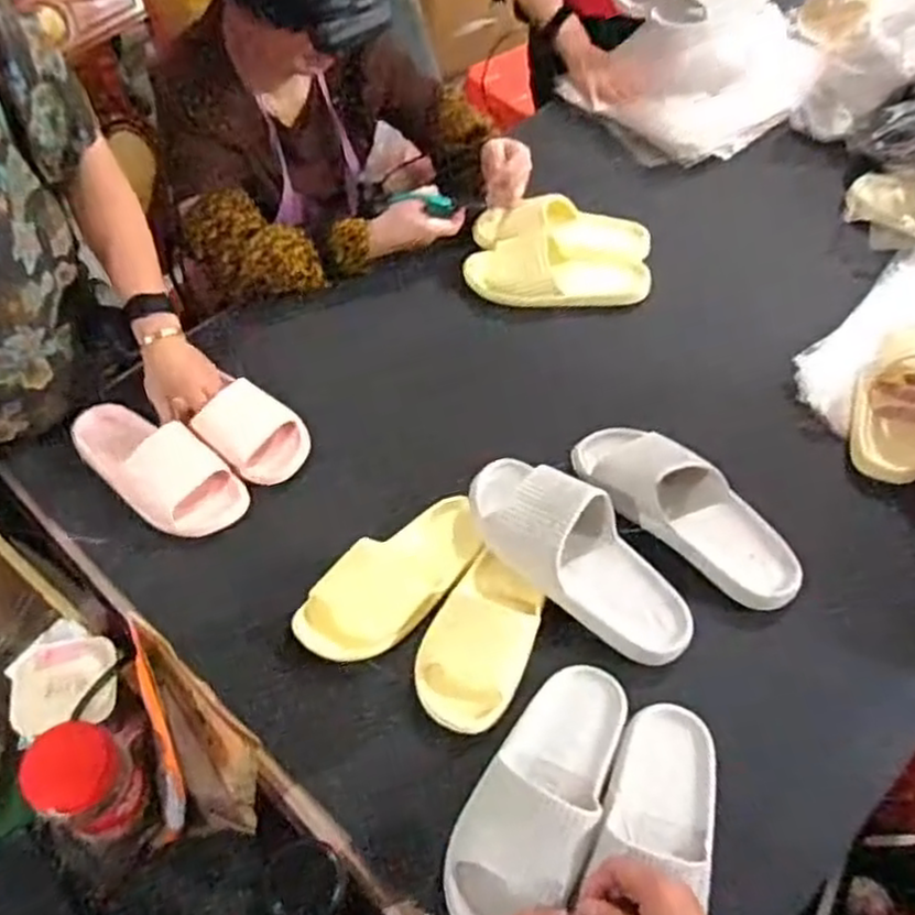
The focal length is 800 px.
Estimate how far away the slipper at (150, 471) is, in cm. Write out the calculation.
Edge pixels: (94, 406), (226, 530)
True size across the view ~ 21.6 cm
Apparent size = sqrt((226 - 94)**2 + (530 - 406)**2) = 181 px
Depth = focal length * true size / apparent size = 800 * 21.6 / 181 = 95.5 cm
